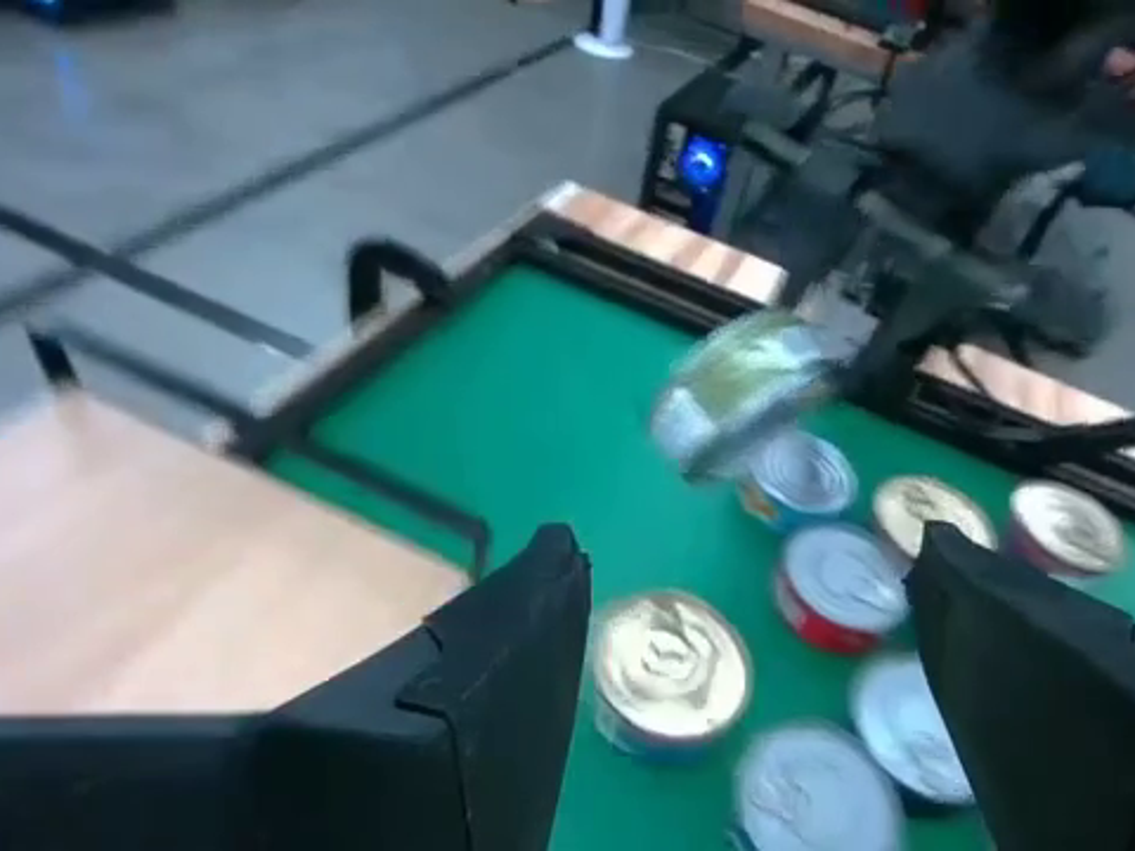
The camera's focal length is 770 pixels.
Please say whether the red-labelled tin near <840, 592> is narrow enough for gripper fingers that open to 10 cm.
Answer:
Yes
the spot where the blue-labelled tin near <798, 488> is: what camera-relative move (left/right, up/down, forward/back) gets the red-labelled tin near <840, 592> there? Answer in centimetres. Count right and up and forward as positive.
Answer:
-1.8, 6.2, 6.2
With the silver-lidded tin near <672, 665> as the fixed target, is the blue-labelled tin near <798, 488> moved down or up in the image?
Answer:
down
